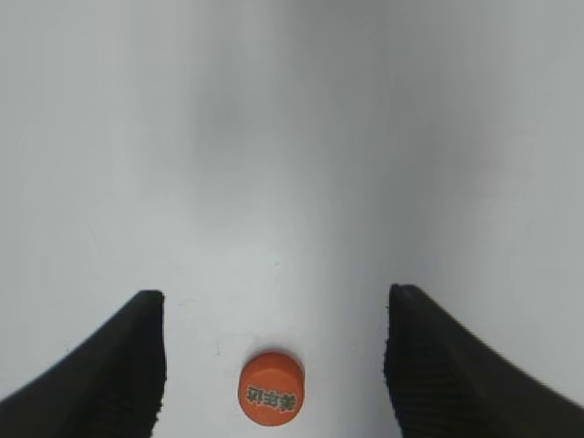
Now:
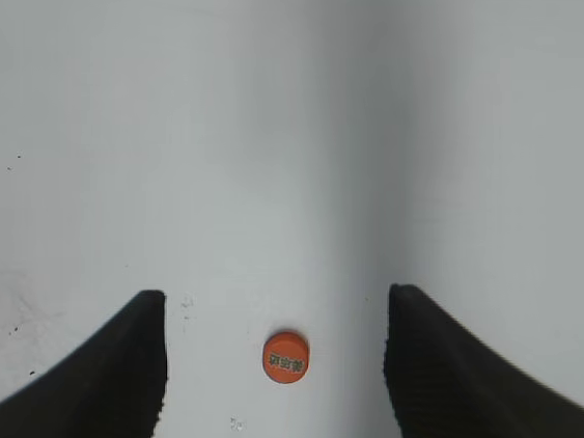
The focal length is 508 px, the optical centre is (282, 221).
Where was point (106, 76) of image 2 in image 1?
out of view
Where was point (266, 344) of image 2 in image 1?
[243, 370]
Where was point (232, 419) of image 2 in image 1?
out of view
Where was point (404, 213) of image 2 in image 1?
[443, 185]
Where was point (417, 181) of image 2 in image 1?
[464, 137]
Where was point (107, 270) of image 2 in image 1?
[12, 269]
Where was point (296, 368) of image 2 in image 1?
[286, 406]
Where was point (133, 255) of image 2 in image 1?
[48, 248]
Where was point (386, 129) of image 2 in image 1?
[420, 57]
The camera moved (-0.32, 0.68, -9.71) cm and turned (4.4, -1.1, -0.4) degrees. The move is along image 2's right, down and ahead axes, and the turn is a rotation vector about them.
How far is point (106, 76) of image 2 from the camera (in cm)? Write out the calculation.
Match in image 1: out of view, so can't triangulate
Estimated depth ≈ 30.0 cm
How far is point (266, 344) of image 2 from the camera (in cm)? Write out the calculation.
Match in image 1: (243, 370)
Lens distortion: small
Without the rotation = (243, 370) rotated by (-4.4, 1.1, 0.4) degrees = (251, 413)
Shift in y = 413 - 344 = 69 px
Pixels from centre = 413 - 221 = 192 px
Depth = (focal length · move down - pixels from centre · move ahead) / shift = (508 · 0.68 - 192 · (-9.71)) / 69 = (345.44 - (-1864.32)) / 69 = 2209.76 / 69 = 32.0 cm
